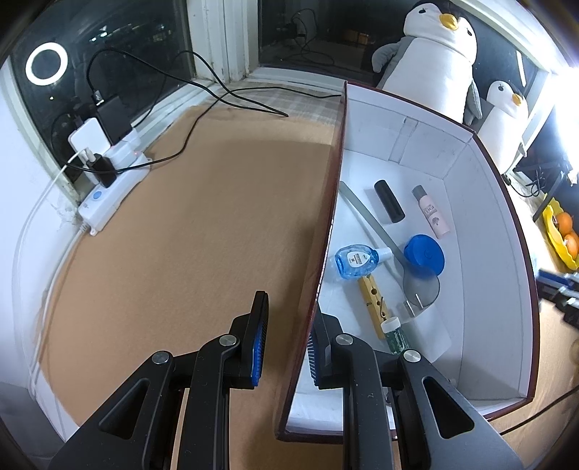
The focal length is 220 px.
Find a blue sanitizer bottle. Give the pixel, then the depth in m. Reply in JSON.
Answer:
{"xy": [356, 261], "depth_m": 0.187}

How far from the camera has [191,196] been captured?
0.241 meters

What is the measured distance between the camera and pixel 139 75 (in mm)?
254

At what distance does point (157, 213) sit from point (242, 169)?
4.58 inches

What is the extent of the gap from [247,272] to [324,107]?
0.338 metres

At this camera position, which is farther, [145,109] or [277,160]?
[145,109]

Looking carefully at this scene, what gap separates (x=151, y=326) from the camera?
168mm

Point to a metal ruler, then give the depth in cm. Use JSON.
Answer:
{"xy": [369, 221], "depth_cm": 23.0}

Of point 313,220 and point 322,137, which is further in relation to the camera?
point 322,137

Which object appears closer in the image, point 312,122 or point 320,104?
point 312,122

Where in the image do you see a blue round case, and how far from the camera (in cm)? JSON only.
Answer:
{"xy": [424, 255], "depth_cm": 19.6}

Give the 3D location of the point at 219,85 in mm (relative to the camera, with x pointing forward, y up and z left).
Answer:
(401, 356, 151)

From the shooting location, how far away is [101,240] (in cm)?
20.8

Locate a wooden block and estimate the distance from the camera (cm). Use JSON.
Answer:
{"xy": [373, 302], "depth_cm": 17.6}

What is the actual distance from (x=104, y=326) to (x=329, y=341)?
225 mm

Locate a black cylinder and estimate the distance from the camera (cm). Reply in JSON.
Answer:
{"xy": [389, 201], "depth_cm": 22.9}

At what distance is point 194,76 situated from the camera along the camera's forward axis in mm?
380

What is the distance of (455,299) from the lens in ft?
0.612

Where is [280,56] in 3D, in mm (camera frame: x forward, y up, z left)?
(424, 469, 12)

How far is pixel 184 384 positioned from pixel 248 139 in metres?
0.307

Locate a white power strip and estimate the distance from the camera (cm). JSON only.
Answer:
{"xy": [111, 202], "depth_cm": 21.7}

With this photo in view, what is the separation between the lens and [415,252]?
0.647ft

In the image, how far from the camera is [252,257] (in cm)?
20.6
